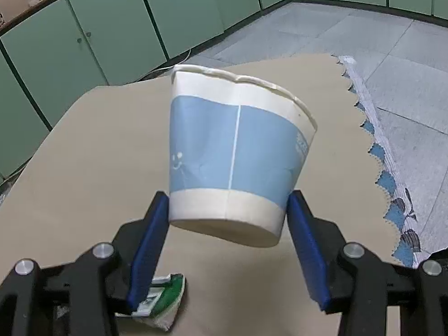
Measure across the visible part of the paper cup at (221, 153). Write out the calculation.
Physical size ≈ 5.6 cm
Endpoints: (170, 140), (298, 174)
Size in pixels = √((298 - 170)² + (174 - 140)²) = 132 px
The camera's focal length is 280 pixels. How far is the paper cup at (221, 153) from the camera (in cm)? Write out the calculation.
Distance from the camera = focal length × physical size / size in pixels = 280 × 5.6 / 132 = 11.9 cm
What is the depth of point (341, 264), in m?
0.069
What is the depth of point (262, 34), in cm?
187.1
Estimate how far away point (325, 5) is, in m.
2.094
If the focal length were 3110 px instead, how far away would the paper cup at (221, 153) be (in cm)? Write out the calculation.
Distance from the camera = focal length × physical size / size in pixels = 3110 × 5.6 / 132 = 131.9 cm
